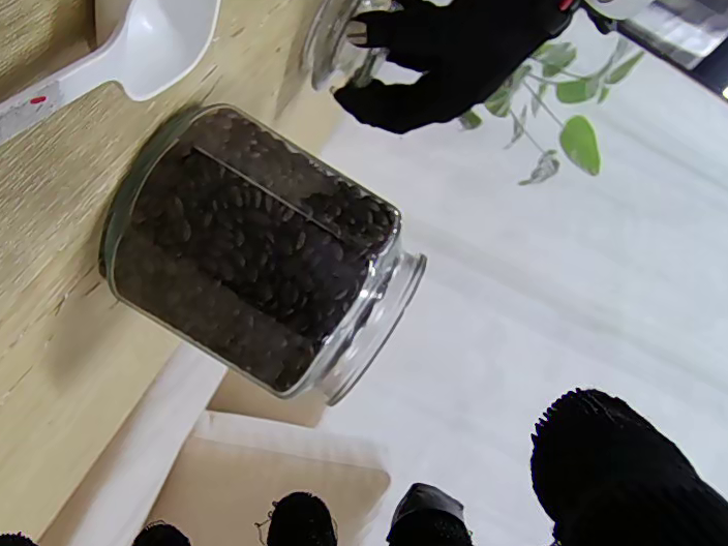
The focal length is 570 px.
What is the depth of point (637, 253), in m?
0.841
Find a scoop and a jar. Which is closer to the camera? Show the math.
Scoop: pixel (156, 19), depth ~ 17.4 cm
Jar: pixel (252, 254), depth ~ 25.4 cm
Compare the depths: 17.4 < 25.4
Closer to the camera: scoop
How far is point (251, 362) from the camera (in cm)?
27.4
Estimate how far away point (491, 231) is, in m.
0.807
